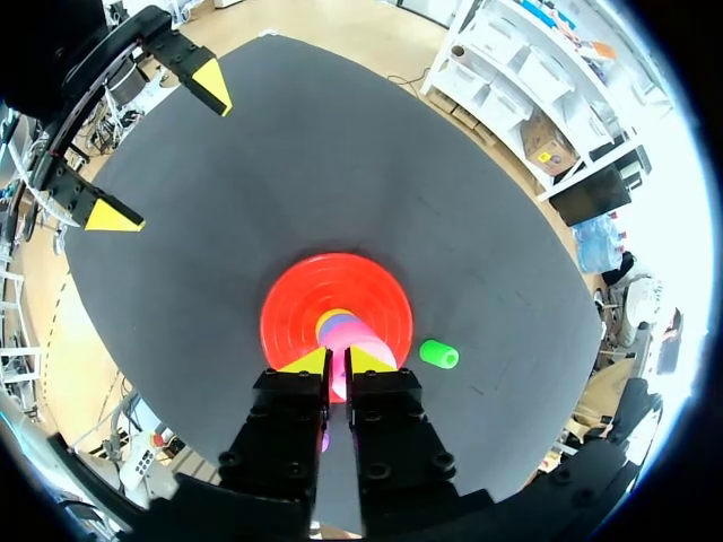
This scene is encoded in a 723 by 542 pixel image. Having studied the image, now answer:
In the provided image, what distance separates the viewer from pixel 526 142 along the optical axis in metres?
1.01

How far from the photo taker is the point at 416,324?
0.902 ft

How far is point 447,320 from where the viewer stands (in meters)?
0.28

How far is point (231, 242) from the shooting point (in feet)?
0.87

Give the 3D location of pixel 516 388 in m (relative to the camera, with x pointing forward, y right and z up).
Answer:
(0.277, 0.277, -0.205)

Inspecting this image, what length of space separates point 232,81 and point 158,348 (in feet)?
1.48

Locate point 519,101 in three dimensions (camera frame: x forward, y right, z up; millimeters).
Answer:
(854, 985, 935)

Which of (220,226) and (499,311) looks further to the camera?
(499,311)

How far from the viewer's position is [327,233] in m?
0.28

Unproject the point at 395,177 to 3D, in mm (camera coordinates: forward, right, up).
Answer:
(301, 65, 115)

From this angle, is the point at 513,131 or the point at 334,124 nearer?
the point at 334,124

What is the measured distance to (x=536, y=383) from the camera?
282 mm

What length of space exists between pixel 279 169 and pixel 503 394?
1.530 feet

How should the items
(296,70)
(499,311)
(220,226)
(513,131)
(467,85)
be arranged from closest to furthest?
1. (220,226)
2. (499,311)
3. (296,70)
4. (467,85)
5. (513,131)

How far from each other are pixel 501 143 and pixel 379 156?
148.1 cm

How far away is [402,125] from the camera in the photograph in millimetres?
318

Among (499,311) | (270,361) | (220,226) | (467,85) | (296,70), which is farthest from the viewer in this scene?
(467,85)

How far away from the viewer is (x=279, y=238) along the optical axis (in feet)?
0.89

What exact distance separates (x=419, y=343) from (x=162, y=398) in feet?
1.19

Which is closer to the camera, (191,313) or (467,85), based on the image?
(191,313)

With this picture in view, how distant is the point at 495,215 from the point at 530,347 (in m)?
0.23

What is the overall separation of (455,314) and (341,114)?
1.074 ft

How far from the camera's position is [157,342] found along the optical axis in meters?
0.23
